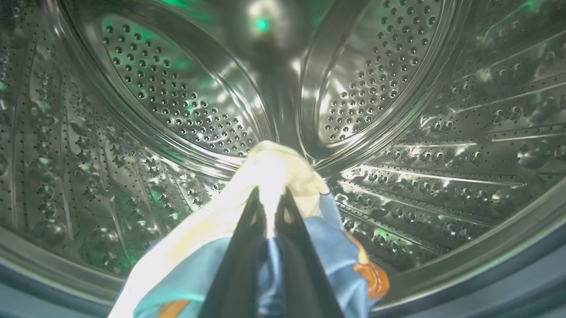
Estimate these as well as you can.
- Is point (234,13) farther from the camera than point (104,293)? Return a boolean.
- True
- What's the depth to point (293,24)? Roughly is fine. Use a full sentence.
- The estimated depth of point (293,24) from the camera is 291 mm.
- Compute the depth of point (340,75) in camera coordinates. Roughly is fine. Use a full sentence.
- Point (340,75) has a depth from the camera of 334 mm.
- Which is further off, point (66,298) or point (319,52)? Use a full sentence.
- Of point (66,298) and point (319,52), the more distant from the viewpoint is point (319,52).
- Is the separation between point (310,16) and the camera under 370 mm? Return a boolean.
- True
